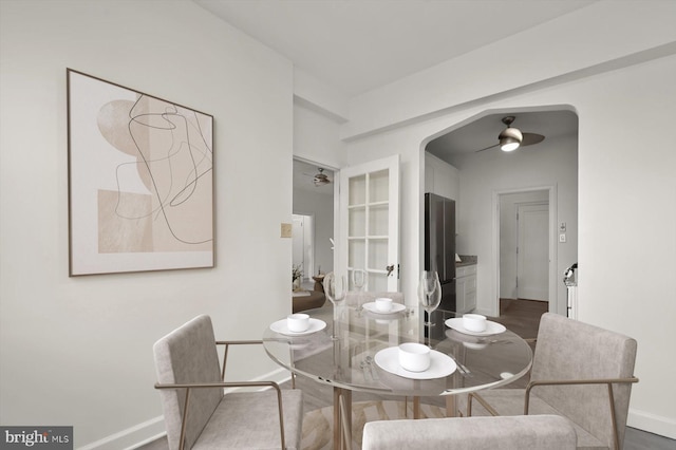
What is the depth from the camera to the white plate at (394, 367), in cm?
106.4
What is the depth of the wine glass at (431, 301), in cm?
154.2
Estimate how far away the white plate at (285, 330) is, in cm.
149.8
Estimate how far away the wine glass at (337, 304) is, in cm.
162.7
